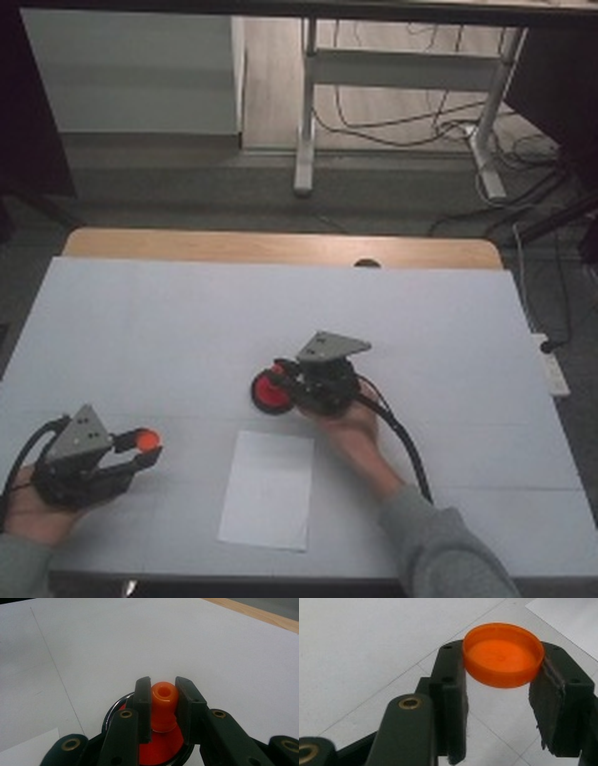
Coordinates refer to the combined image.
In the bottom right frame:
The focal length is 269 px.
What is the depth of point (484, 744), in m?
0.154
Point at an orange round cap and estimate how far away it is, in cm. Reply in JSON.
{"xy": [503, 654], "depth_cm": 10.5}
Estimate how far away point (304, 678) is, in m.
0.176
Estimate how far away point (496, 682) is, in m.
0.098
